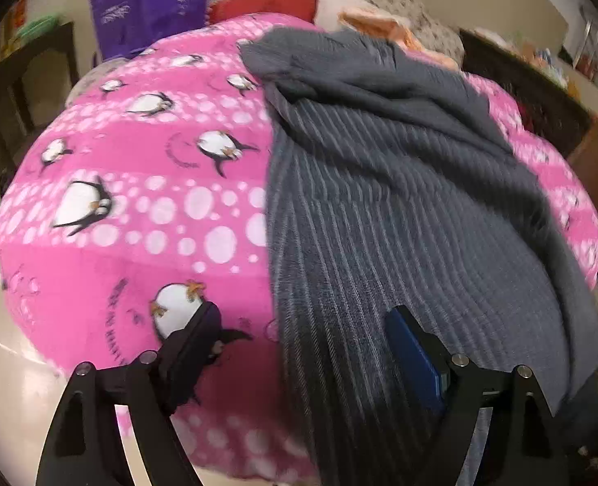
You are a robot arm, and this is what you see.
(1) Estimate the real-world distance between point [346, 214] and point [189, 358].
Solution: Approximately 11.5 cm.
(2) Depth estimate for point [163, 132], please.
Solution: Approximately 17.8 cm.
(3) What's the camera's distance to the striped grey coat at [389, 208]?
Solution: Approximately 15.3 cm.
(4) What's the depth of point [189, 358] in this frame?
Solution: Approximately 7.4 cm.
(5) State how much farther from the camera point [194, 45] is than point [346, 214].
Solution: Approximately 14.2 cm.
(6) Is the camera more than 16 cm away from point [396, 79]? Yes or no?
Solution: Yes.
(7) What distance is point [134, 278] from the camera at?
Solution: Approximately 10.8 cm.
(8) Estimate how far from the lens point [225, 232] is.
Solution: Approximately 13.8 cm.
